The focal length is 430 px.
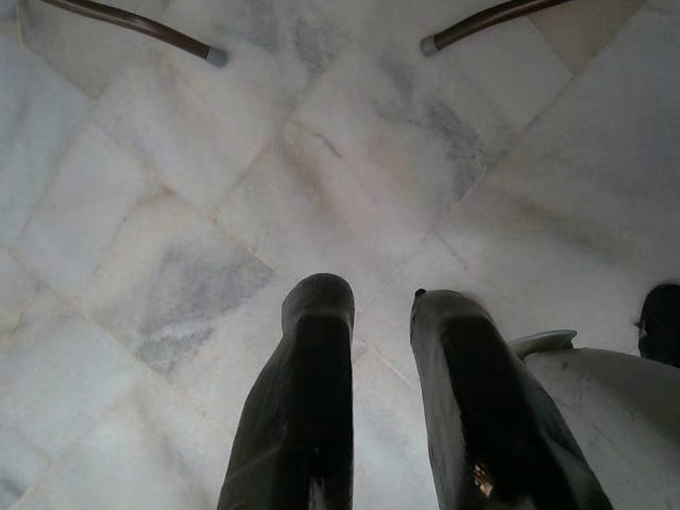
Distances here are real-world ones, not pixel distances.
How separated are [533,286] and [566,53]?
335mm

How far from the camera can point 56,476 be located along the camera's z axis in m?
0.709

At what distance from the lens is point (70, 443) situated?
70.6cm

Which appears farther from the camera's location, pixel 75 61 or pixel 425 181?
pixel 75 61

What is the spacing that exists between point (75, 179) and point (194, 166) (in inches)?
8.23

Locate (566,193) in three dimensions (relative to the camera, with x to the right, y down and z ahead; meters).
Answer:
(0.315, -0.085, 0.605)

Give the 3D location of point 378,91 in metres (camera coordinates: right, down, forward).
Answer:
(0.051, -0.242, 0.640)

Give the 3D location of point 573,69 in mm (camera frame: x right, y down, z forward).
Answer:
(324, -262, 605)

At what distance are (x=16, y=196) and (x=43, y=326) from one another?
8.83 inches

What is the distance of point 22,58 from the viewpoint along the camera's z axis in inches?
28.05

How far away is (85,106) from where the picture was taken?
69.8cm

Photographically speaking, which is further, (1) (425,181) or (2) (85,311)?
(2) (85,311)

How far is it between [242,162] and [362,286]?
0.268m

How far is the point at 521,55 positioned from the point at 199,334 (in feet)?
2.098

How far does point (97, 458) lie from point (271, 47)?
2.367 feet

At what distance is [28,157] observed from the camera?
28.00 inches

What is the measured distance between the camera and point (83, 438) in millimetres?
703

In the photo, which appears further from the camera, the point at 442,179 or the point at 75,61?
the point at 75,61

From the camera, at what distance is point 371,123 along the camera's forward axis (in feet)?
2.103

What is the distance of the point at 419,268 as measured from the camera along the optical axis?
63.1 cm

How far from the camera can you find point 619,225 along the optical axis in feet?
1.956
